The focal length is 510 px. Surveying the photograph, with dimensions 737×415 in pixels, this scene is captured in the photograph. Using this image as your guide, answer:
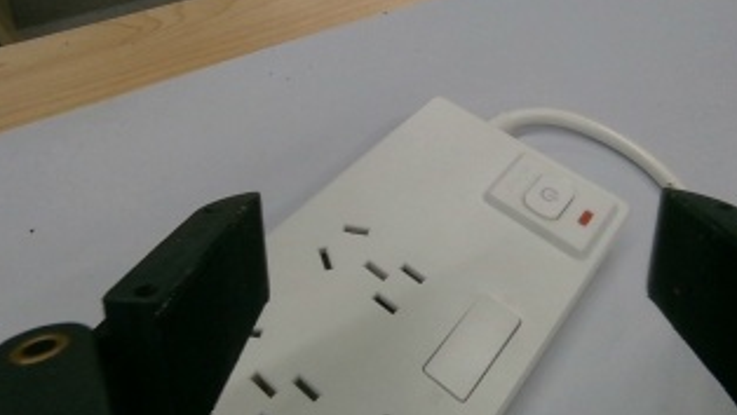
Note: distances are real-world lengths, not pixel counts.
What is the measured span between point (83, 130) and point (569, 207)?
0.20 metres

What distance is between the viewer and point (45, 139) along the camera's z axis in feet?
0.72

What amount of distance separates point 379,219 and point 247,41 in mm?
178

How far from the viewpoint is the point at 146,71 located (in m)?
0.28

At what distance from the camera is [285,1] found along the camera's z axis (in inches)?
12.53

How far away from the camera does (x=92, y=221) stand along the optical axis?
0.20m

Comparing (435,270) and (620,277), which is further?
(620,277)

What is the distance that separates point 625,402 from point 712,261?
9.4 cm

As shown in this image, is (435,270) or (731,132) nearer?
(435,270)

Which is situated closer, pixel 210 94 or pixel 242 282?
pixel 242 282

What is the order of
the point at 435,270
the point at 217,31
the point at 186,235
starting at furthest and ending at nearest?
1. the point at 217,31
2. the point at 435,270
3. the point at 186,235

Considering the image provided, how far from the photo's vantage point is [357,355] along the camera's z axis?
139mm

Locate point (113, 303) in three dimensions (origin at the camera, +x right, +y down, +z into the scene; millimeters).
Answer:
(-32, 12, 66)

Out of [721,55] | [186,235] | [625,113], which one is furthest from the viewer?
[721,55]

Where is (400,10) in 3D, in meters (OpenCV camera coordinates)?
(0.018, -0.108, 0.275)

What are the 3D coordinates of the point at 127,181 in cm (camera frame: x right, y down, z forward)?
(-9.4, -1.0, 20.7)

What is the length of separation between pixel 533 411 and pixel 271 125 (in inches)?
6.00

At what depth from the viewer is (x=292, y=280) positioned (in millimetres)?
152

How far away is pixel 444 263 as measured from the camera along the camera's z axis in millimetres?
155

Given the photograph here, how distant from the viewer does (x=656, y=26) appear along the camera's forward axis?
0.27 meters

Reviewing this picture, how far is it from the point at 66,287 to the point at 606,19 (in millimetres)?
285

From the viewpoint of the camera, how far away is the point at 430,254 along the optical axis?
0.515 ft

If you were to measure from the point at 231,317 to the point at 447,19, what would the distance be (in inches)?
9.03
